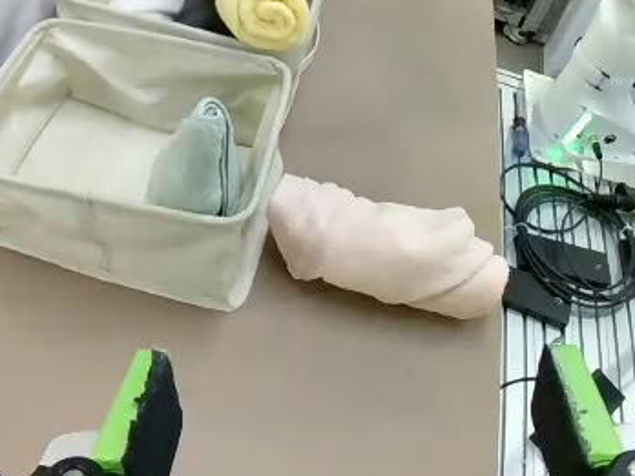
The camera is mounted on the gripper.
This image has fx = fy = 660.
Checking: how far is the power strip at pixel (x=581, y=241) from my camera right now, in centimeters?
97.3 cm
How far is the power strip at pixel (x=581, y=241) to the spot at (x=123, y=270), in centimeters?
70.0 cm
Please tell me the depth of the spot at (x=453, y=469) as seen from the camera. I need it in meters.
0.576 m
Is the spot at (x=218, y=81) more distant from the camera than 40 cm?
Yep
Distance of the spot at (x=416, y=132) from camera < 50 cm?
Nope
